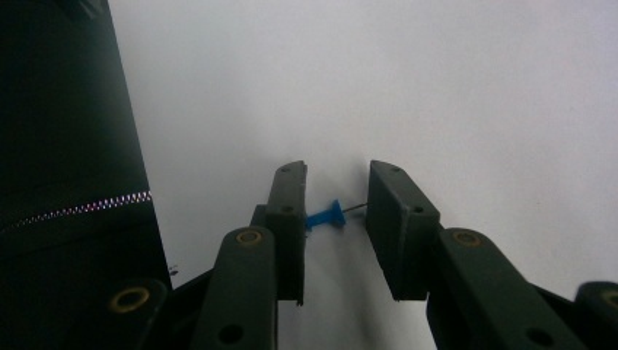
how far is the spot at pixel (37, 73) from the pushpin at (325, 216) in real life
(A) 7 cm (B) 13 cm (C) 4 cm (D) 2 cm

(B)

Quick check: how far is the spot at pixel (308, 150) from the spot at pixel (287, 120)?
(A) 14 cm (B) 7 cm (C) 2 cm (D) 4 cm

(C)

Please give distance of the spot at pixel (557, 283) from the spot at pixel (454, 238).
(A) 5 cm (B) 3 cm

(A)

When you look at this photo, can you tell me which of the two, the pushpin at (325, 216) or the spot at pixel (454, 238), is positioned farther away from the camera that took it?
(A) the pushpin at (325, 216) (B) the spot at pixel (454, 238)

(A)

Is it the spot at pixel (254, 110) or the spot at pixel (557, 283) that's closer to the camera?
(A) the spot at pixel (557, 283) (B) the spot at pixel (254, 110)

(A)

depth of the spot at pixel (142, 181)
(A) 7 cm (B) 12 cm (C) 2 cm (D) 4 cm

(B)

